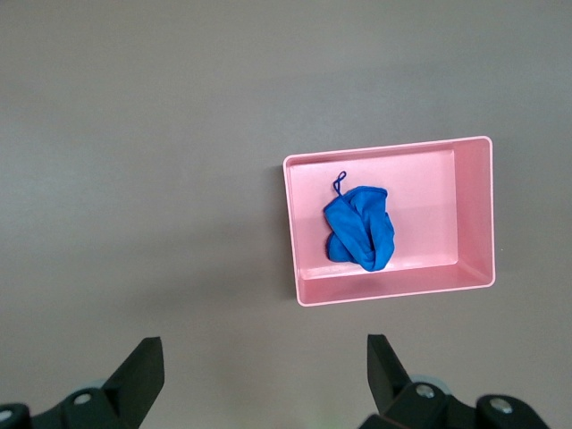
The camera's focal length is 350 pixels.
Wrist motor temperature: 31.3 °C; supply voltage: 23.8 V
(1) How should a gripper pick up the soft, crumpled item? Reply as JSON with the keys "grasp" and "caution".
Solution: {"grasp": "pinch a raised fold from above and lift straight up", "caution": "keep the fingers from hitting the surrounding walls"}
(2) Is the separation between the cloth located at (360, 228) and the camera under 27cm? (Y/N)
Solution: N
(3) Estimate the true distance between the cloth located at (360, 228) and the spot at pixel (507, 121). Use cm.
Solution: 32.5cm
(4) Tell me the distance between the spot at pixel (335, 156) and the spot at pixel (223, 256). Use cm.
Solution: 27.2cm
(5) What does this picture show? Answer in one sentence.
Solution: A crumpled blue cloth with a loop lies in a pink rectangular tray on a plain grey surface, with dark gripper fingers at the bottom edge.
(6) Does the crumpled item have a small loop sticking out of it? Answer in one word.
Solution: Yes
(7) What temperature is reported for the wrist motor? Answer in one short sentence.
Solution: The wrist motor is at 31.3 °C.
